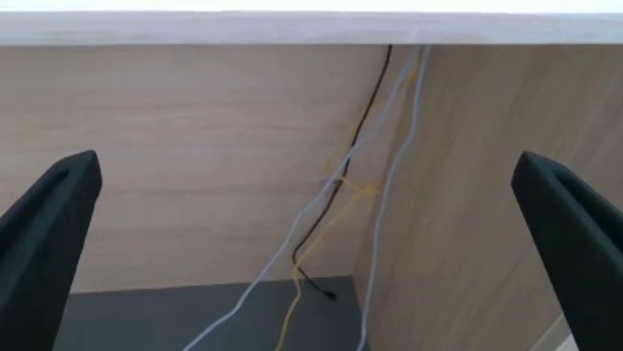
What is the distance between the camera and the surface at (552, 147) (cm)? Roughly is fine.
57 cm

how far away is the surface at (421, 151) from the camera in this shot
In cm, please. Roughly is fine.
86 cm

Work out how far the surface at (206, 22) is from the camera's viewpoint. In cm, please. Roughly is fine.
25 cm

